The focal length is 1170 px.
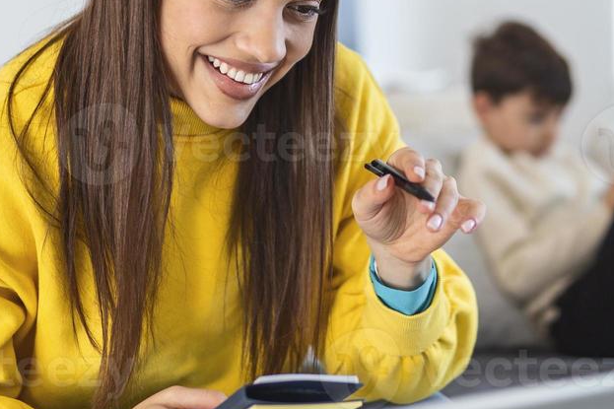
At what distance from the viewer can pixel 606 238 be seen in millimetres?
2128

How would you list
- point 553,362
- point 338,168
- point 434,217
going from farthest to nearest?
point 553,362 → point 338,168 → point 434,217

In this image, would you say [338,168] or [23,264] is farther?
[338,168]

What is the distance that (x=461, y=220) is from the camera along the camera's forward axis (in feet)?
3.61

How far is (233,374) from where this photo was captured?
1278 millimetres

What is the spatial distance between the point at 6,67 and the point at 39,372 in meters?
0.30

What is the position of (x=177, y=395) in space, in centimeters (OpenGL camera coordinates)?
(-9, -14, -88)

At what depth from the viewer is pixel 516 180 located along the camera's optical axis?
2224 mm

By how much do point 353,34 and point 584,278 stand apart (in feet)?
6.29

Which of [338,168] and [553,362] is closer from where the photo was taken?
[338,168]

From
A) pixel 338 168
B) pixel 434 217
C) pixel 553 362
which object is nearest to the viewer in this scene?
pixel 434 217

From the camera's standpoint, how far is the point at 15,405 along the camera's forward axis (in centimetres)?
104

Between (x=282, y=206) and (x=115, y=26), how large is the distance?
0.26 metres

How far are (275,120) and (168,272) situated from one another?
0.64ft

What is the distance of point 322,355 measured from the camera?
130cm

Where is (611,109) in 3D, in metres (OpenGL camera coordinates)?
(1.03, 0.32, -3.89)

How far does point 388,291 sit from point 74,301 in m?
0.30

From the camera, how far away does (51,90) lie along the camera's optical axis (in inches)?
45.2

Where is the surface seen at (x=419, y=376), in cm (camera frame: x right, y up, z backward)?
(12, -18, -125)

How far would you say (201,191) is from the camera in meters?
1.23

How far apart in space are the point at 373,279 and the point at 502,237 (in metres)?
1.00

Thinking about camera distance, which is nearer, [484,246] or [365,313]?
[365,313]

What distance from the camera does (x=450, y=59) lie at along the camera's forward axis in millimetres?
4184
